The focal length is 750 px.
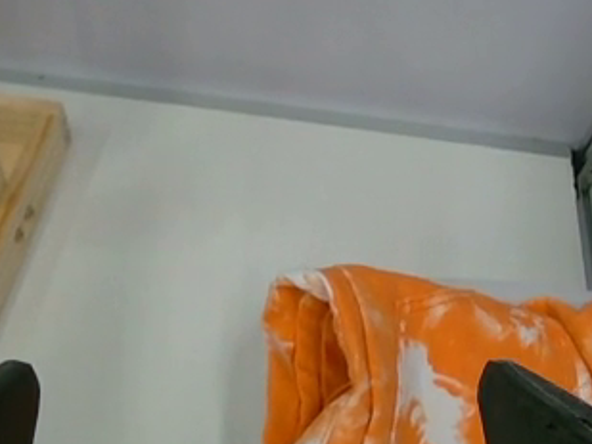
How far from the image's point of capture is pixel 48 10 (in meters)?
0.715

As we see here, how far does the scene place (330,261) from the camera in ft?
2.136

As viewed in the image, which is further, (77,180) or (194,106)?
(194,106)

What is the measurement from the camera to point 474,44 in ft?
2.300

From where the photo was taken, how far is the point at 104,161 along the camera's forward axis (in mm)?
697

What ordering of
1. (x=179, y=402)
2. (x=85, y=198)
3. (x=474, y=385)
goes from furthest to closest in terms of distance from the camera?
(x=85, y=198)
(x=179, y=402)
(x=474, y=385)

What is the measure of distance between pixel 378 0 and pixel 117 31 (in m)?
0.249

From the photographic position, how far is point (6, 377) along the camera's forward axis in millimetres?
129

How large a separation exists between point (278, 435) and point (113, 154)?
377 mm

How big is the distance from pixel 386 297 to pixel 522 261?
28.6cm

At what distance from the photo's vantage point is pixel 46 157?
2.121 ft

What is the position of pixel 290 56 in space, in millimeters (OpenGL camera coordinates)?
(-6, 158, -732)

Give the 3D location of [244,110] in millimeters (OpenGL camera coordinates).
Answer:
(-52, 111, -759)

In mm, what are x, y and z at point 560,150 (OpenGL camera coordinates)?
(267, 72, -771)

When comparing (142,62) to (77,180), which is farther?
(142,62)

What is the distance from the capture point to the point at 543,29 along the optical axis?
682 millimetres

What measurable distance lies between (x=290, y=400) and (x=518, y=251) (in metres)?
0.331

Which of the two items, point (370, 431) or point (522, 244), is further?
point (522, 244)

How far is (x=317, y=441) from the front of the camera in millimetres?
386

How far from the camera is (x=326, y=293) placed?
0.413 meters

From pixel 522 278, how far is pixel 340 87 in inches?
10.15

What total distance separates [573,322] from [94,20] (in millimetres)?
509

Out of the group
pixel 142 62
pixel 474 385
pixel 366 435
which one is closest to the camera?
pixel 366 435
